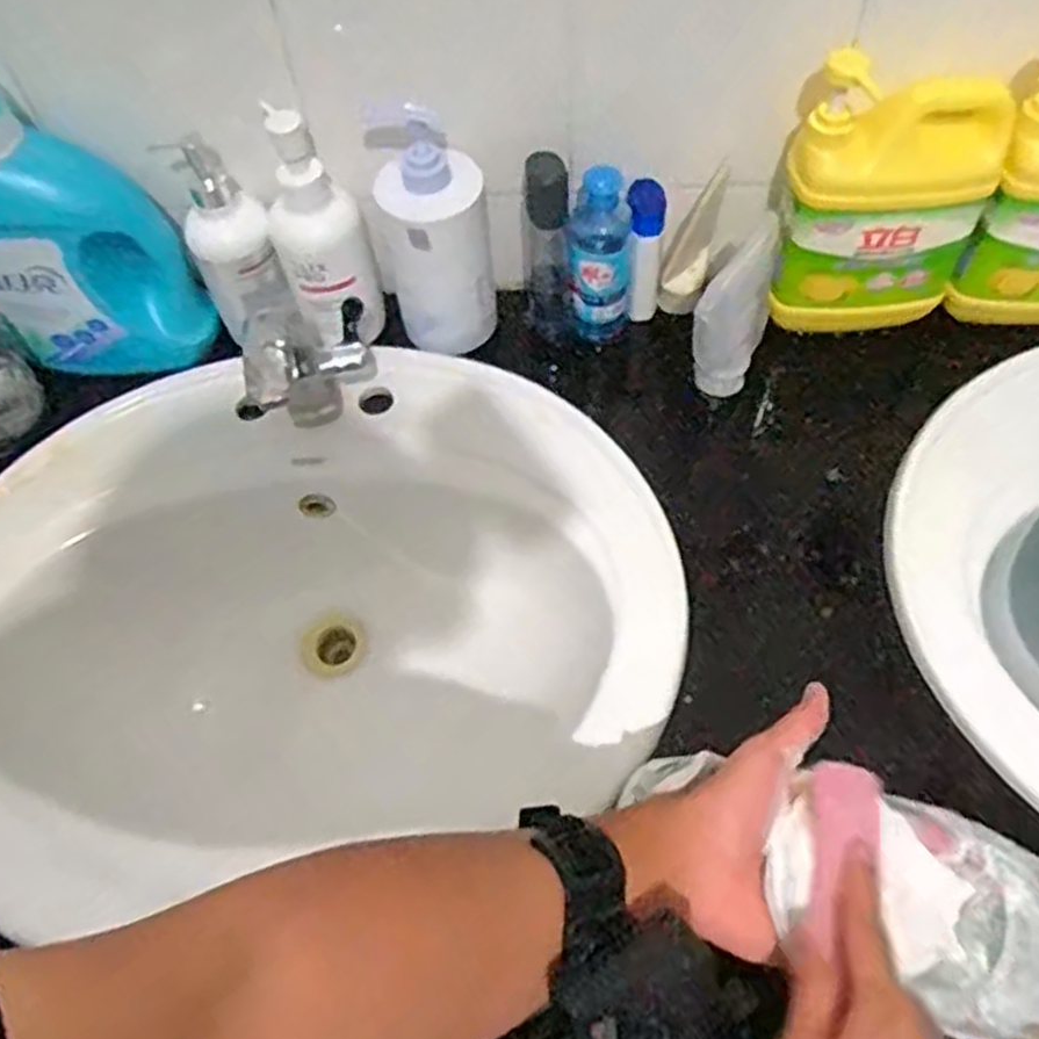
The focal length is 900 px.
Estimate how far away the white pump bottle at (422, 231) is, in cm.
72.6
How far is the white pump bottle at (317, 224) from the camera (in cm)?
70.5
